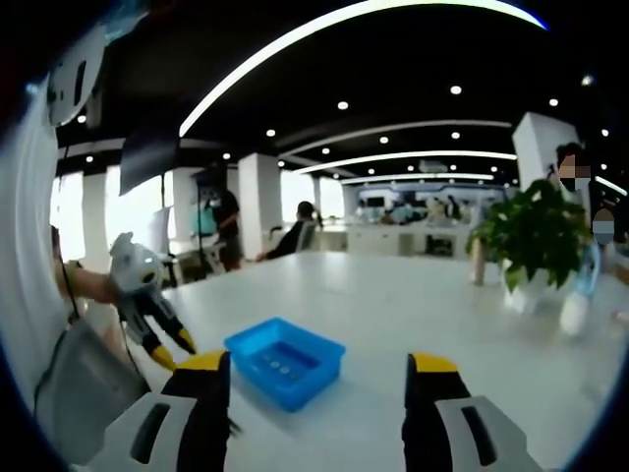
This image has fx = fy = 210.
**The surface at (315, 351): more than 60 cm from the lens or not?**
Nope

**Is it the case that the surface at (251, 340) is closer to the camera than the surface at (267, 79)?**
Yep

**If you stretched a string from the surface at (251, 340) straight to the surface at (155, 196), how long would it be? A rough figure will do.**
It comes to 427 cm.

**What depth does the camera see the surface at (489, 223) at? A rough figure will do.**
45 cm or so.

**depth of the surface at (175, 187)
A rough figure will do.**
340 cm from the camera.

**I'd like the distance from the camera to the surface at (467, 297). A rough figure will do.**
Maybe 50 cm.

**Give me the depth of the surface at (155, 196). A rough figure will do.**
It's about 308 cm away.

